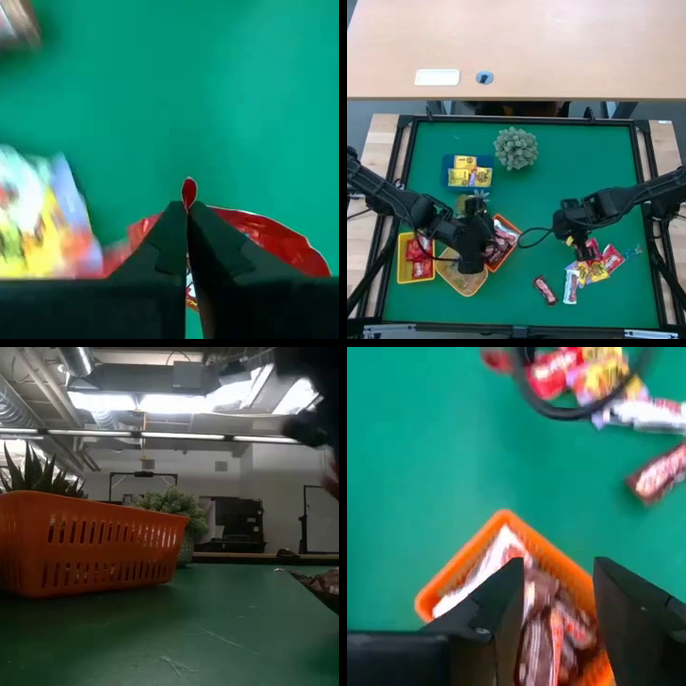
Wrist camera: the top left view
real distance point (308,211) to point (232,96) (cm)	9
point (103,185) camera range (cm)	20
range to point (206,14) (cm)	19
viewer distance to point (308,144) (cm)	19
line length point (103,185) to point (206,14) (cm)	13
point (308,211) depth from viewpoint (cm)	20
